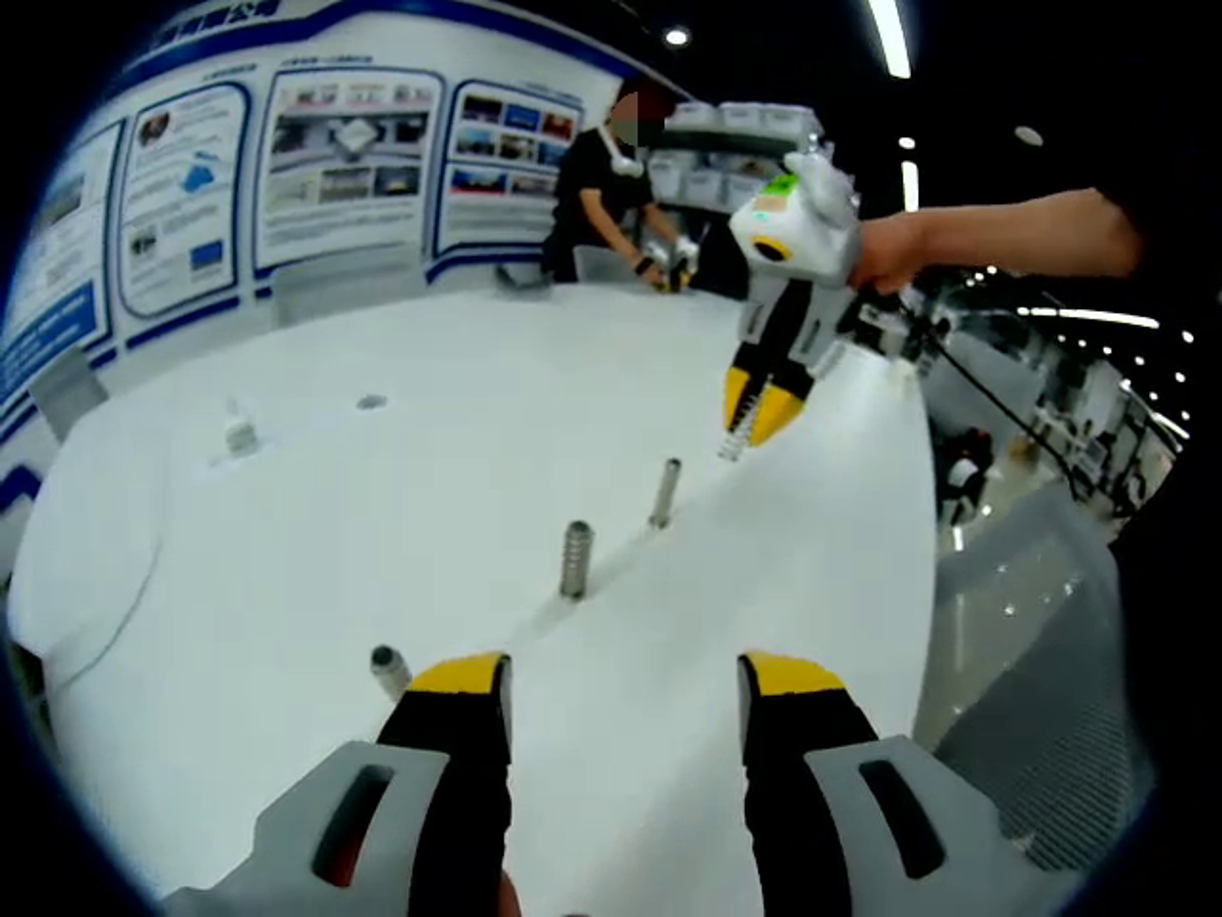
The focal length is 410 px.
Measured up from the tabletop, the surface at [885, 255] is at 243 millimeters.
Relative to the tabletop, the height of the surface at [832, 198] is 257 millimeters.
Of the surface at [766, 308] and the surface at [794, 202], the surface at [794, 202] is higher.
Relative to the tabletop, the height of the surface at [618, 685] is 0 millimeters.
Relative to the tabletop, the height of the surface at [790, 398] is 124 millimeters.
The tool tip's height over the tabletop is 94 millimeters.
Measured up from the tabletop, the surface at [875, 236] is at 254 millimeters.
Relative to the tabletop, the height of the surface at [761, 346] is 146 millimeters.
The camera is 205 millimeters above the tabletop.
